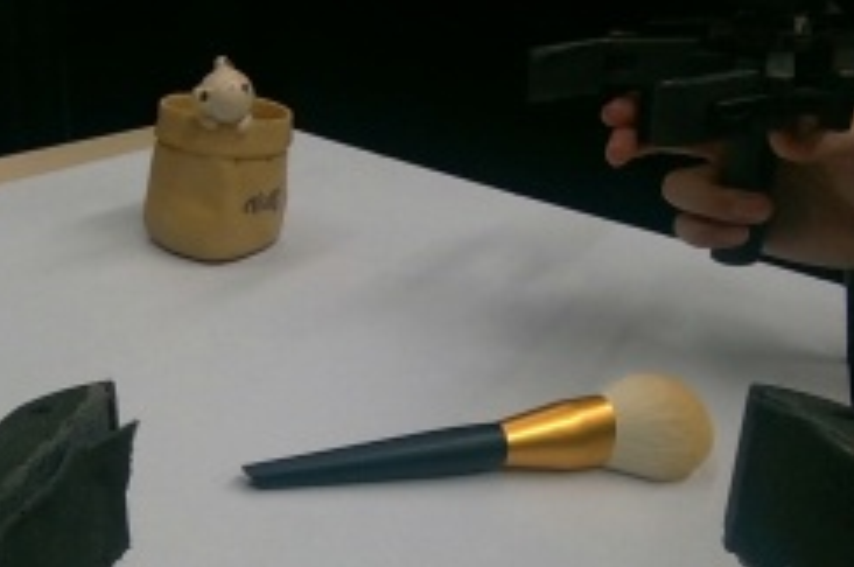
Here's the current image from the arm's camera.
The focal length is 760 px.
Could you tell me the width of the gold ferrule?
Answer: about 1.0 inches
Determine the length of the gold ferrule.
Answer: about 1.7 inches
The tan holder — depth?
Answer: about 15.8 inches
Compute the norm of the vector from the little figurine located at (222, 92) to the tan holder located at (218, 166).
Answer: about 1.5 inches
